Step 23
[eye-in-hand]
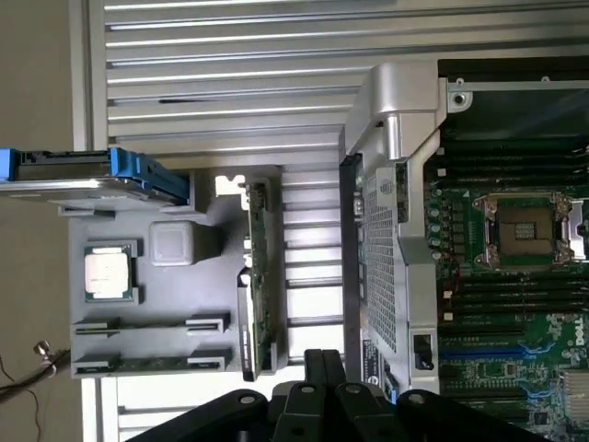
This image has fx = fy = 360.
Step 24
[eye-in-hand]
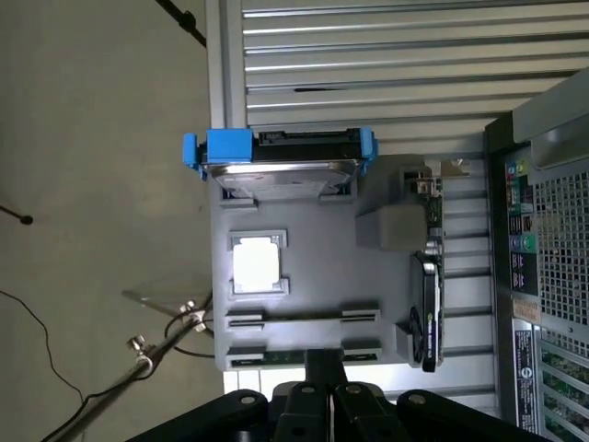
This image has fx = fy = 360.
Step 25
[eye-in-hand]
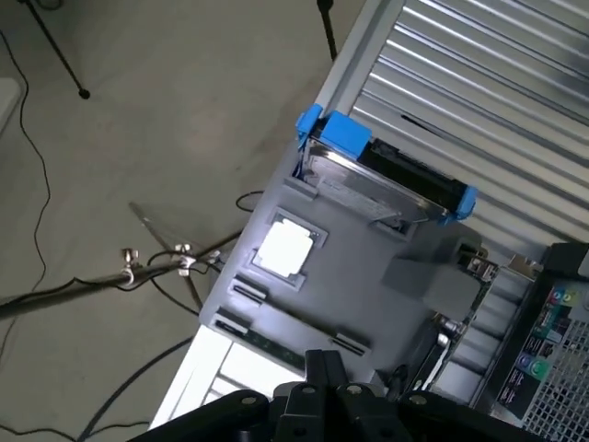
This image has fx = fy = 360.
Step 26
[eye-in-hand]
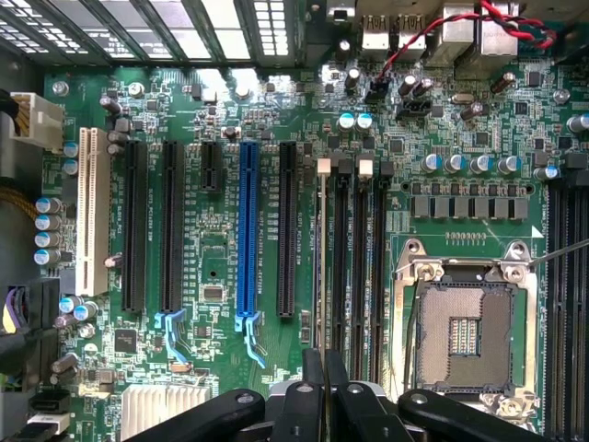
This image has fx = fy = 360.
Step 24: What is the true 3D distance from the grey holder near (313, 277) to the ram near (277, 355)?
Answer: It's about 8.3 centimeters.
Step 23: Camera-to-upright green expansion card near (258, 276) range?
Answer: Its depth is about 30.2 centimeters.
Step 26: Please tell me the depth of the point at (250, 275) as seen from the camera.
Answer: It's 19.0 centimeters away.
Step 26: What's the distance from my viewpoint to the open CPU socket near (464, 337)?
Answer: Looks like 19.2 centimeters.
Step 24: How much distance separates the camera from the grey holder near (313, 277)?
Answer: The grey holder near (313, 277) sits about 35.9 centimeters away.
